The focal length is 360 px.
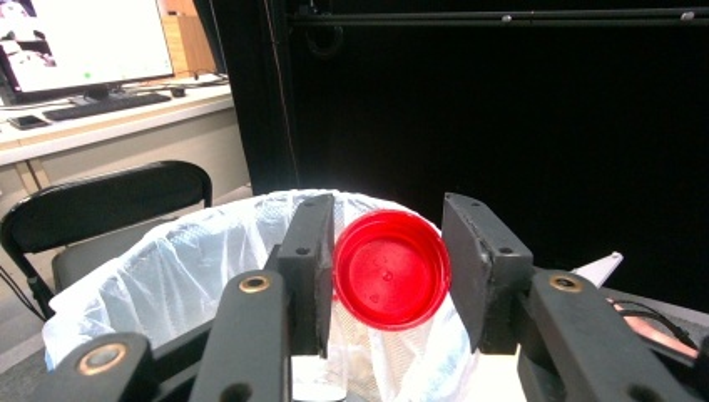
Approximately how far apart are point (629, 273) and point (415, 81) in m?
1.01

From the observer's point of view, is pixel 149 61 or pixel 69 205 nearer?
pixel 69 205

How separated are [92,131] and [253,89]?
23.28 inches

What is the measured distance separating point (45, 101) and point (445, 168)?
5.476ft

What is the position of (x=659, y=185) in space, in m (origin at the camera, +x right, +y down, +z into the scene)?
(0.920, -0.049, 1.085)

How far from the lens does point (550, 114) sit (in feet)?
3.74

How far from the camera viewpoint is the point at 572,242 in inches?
50.42

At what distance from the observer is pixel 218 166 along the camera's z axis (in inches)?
70.03

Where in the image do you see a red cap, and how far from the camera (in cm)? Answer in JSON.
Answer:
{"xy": [390, 268], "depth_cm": 10.6}

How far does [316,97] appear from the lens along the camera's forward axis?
1562 millimetres

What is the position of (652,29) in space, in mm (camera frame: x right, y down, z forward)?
(771, -444, 932)

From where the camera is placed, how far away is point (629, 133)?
1.06m

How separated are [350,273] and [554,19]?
117.4 cm

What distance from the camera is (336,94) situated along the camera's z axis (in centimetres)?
151.2

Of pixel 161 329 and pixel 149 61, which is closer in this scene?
pixel 161 329

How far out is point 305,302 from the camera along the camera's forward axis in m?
0.08

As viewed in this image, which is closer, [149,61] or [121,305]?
[121,305]

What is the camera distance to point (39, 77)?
1365mm
